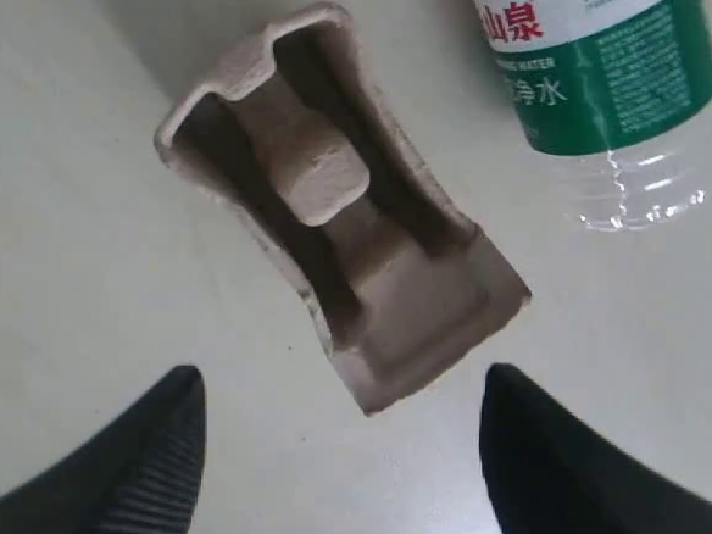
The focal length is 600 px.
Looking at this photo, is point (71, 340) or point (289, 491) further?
point (289, 491)

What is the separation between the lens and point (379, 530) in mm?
302

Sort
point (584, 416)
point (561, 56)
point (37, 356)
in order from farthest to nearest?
point (584, 416), point (37, 356), point (561, 56)

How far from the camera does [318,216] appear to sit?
0.176 metres

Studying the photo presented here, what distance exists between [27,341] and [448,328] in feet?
0.486

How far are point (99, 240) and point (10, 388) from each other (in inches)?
2.58

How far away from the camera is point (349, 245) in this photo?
20.2 cm

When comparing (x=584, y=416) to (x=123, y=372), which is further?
(x=584, y=416)

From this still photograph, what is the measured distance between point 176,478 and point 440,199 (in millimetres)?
117

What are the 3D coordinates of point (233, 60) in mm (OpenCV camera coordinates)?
(-32, -54, 154)

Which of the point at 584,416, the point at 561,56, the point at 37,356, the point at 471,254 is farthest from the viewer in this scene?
the point at 584,416

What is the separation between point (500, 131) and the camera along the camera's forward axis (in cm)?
23.4

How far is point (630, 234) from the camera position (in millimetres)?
272

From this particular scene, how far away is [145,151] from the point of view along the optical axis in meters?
0.201

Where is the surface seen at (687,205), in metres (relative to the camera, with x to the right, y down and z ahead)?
(0.110, -0.021, 0.202)

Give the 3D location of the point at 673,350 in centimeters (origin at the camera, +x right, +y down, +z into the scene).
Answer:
(16.0, 4.2, 30.8)

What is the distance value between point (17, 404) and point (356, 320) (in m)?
0.132

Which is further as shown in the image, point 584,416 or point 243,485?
point 584,416

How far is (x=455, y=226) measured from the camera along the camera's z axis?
19.2 cm

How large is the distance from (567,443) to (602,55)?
0.123 meters

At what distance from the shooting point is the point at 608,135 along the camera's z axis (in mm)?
183

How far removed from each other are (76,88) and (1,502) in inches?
5.91

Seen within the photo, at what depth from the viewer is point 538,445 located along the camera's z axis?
0.094m
